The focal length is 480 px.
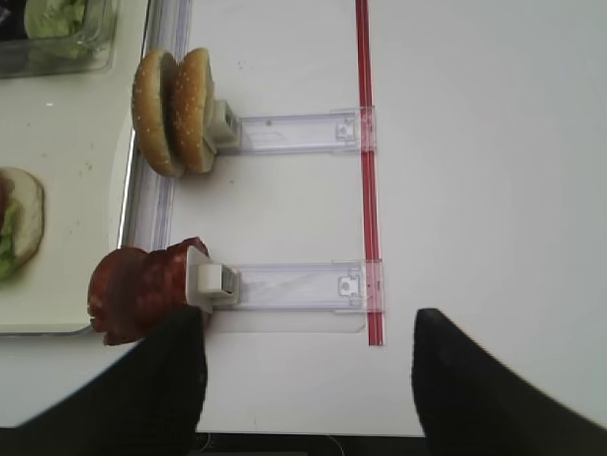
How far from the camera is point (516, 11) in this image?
16.03 inches

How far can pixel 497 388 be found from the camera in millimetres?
81

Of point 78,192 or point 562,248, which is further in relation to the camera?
point 78,192

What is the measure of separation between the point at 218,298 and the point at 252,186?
0.10 meters

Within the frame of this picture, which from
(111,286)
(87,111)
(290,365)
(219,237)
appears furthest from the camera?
(87,111)

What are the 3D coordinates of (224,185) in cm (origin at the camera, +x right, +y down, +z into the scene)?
(-6.3, -3.4, 38.8)

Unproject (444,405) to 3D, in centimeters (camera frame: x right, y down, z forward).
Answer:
(2.8, 3.5, 9.7)

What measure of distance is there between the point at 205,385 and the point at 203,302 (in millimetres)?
211

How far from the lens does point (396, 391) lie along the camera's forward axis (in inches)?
13.02

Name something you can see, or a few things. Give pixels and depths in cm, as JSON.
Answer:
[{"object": "meat patties", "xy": [140, 291], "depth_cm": 31.3}, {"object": "counter", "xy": [485, 167], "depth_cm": 36.9}]

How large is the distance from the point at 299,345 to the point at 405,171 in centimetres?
15.5

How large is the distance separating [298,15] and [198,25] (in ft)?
0.30

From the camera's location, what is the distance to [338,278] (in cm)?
35.6

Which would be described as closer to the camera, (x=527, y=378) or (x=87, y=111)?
(x=527, y=378)

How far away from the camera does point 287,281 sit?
14.14 inches

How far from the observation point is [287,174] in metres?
0.39

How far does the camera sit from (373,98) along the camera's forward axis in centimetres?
39.7

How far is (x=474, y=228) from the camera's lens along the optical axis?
1.169 ft
